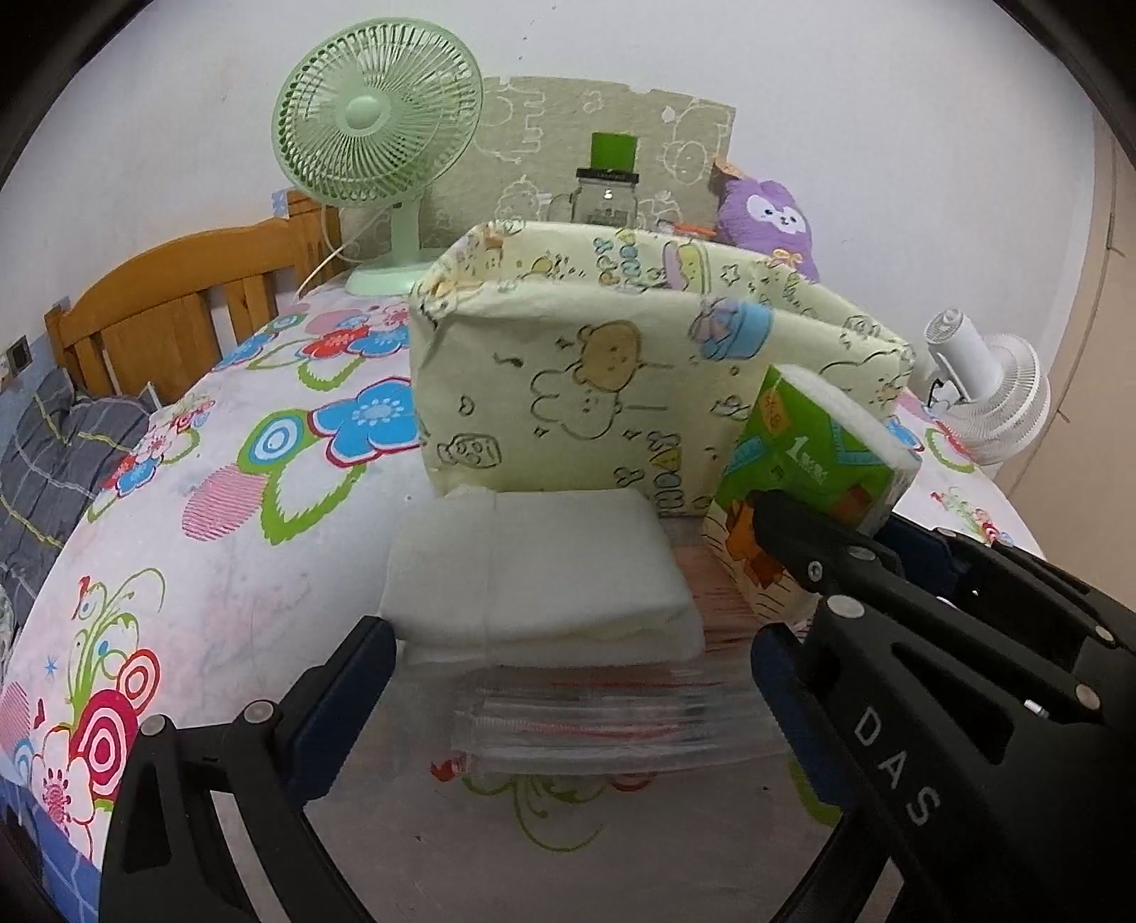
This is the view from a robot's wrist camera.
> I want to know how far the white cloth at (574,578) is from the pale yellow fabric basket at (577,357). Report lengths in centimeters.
6.6 centimeters
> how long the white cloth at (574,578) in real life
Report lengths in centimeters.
Approximately 8.2 centimeters.
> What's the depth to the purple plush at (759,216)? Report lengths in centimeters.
Looks like 44.1 centimeters.
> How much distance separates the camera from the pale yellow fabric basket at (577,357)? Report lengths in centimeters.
12.9 centimeters, roughly.
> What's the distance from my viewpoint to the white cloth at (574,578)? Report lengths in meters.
Estimated at 0.115 meters.
